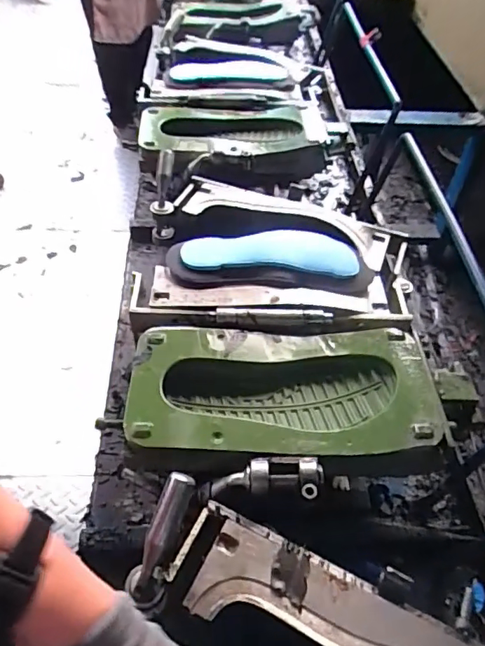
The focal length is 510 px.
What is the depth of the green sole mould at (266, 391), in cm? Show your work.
Opposite edges: (127, 393), (439, 397)
True span ≈ 36.2 cm
Span in the image = √((439 - 127)² + (397 - 393)²) = 312 px
Distance = focal length · true span / span in the image = 510 · 36.2 / 312 = 59.2 cm
